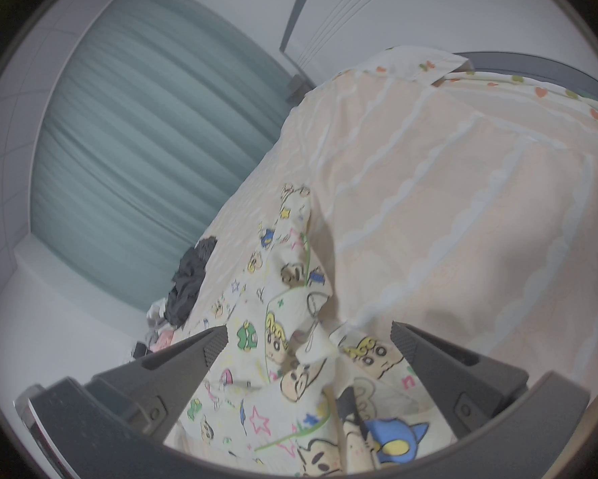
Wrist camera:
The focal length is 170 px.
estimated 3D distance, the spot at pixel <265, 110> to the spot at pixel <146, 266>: 2053 mm
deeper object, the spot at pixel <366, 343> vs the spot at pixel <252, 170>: the spot at pixel <252, 170>
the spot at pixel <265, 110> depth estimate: 1272 mm
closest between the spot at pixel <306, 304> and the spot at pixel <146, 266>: the spot at pixel <306, 304>
